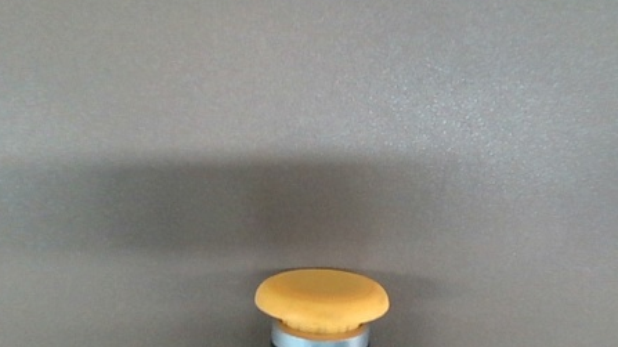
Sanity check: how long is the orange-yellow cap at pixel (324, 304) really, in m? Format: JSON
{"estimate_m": 0.039}
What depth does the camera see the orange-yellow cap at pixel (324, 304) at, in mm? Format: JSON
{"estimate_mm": 157}
